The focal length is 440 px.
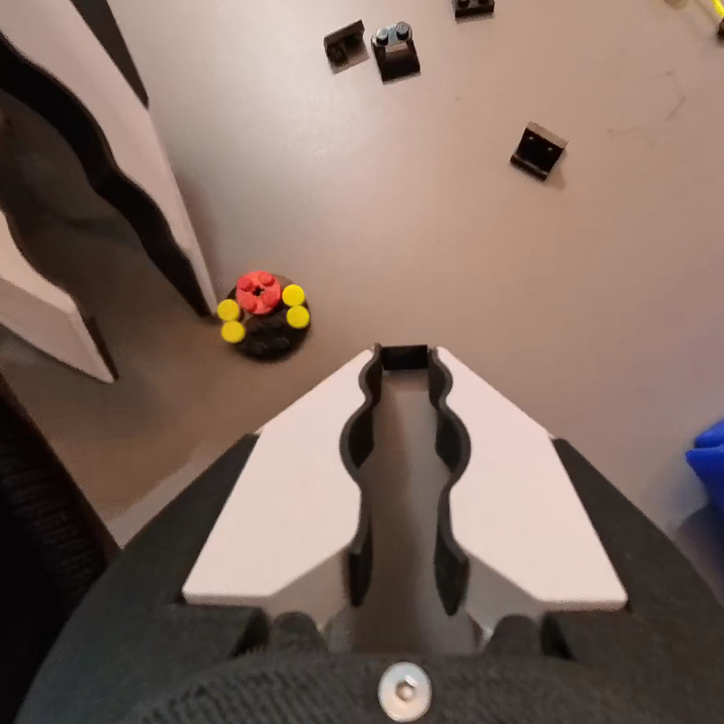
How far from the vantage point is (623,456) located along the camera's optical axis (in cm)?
14.8

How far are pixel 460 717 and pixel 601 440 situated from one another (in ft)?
0.431

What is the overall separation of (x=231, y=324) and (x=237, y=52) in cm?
11.3

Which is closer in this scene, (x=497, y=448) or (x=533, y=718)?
(x=533, y=718)

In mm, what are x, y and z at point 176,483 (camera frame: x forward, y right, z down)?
(165, -66, 46)

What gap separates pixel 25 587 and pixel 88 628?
12.3 cm

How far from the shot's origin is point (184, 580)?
6.7 cm

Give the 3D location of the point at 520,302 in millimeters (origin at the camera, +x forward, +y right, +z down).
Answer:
(162, 61, -22)

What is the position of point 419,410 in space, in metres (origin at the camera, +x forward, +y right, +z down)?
(0.159, 0.023, 0.019)

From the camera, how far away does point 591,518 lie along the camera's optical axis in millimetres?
70

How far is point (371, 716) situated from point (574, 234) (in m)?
0.168

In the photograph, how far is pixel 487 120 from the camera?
175 mm

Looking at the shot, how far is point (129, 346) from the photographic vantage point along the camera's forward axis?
17.6 cm

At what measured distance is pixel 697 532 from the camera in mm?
140

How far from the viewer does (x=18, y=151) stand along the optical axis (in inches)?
7.61

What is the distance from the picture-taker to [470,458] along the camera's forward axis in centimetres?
8.6

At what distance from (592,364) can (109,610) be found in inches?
6.13

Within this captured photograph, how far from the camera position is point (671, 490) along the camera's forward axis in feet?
0.471
